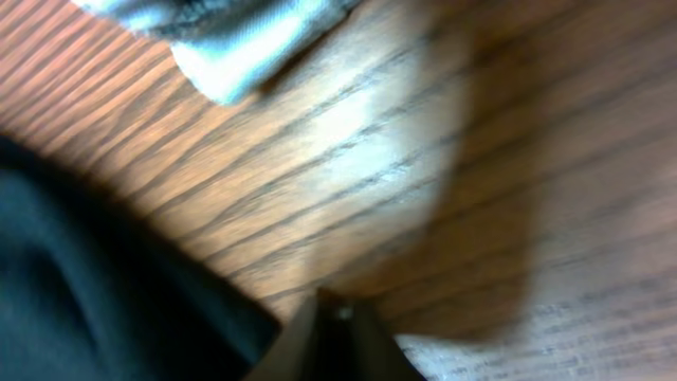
At what distance from the camera does the spot at (84,312) appear, in meters?
0.110 m
The black cloth at (96,276) is how far from the camera, in meters?
0.107 m
I'm checking: the spot at (286,100) further than 0.2 m from the camera?
No
nearer the camera? the spot at (197,231) or the spot at (381,92)
The spot at (381,92)
Estimate the distance between the camera and the spot at (534,253). Measure in meters.
0.081 m
is the spot at (500,304) closer than 0.038 m to the camera
No
